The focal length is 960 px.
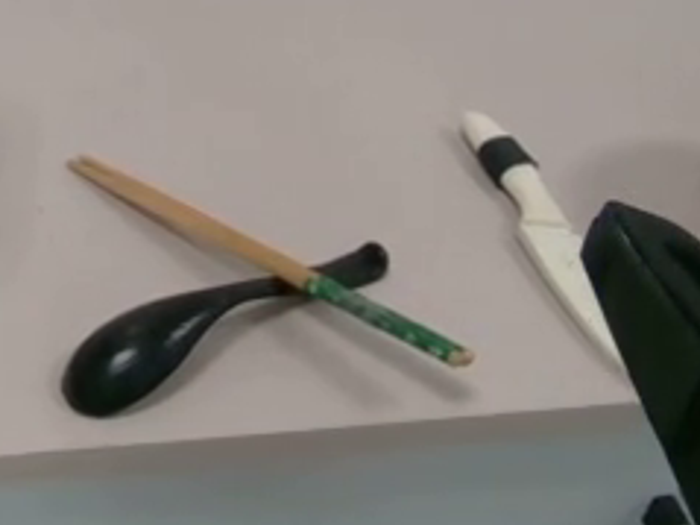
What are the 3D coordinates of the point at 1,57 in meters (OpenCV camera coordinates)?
(-0.214, -0.127, 0.566)

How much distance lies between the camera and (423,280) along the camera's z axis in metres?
0.450

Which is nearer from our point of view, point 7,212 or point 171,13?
point 7,212

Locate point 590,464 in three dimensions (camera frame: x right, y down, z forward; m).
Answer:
(0.102, 0.090, 0.447)

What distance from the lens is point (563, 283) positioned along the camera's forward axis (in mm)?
451

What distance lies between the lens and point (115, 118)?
0.524 meters

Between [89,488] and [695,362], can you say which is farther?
[89,488]

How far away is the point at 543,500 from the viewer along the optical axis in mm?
460

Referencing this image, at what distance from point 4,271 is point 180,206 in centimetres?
8.7

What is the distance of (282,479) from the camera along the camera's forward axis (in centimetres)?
39.9

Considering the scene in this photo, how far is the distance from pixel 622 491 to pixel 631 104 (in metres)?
0.240

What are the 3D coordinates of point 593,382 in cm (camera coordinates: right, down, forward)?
(9.5, 4.9, 41.2)

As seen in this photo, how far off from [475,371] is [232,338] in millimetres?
100

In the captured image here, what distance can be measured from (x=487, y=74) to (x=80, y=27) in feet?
0.840

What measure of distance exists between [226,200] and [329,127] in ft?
0.306

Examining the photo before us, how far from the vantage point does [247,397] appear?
0.378 metres

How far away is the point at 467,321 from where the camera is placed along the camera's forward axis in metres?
0.432

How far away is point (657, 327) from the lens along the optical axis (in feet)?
0.399

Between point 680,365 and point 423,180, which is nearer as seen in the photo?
point 680,365

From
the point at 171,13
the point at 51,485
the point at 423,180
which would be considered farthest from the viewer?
the point at 171,13

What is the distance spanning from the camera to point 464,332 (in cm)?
42.6

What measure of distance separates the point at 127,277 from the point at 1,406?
9.1 centimetres

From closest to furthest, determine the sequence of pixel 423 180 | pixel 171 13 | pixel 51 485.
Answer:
1. pixel 51 485
2. pixel 423 180
3. pixel 171 13
